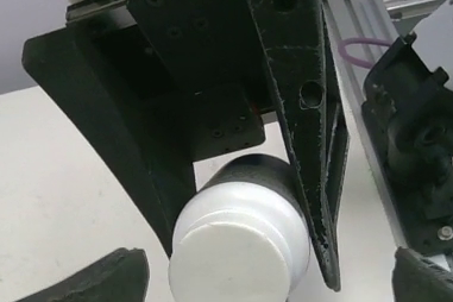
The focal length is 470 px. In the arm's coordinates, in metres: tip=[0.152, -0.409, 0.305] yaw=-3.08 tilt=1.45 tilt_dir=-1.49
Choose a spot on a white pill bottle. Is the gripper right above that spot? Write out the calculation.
White pill bottle: at (240, 253)
Spot straight below the gripper: (267, 260)
Gap right in the picture ≈ -0.007 m
Gap up in the picture ≈ -0.001 m
Picture right, in the arm's axes = (cos(yaw), sin(yaw)) = (cos(-3.08), sin(-3.08)) = (-0.998, -0.062)
Picture up, in the arm's axes = (-sin(yaw), cos(yaw)) = (0.062, -0.998)
Move = gap right × picture right + gap up × picture up = -0.007 × (-0.998, -0.062) + (-0.001) × (0.062, -0.998) = (0.007, 0.001) m
Target = tip + move = (0.152, -0.409) + (0.007, 0.001) = (0.159, -0.408) m
Length of the move = √(0.007² + 0.001²) = 0.007 m
Lined up (within 0.02 m)? 0.007 < 0.02, so yes
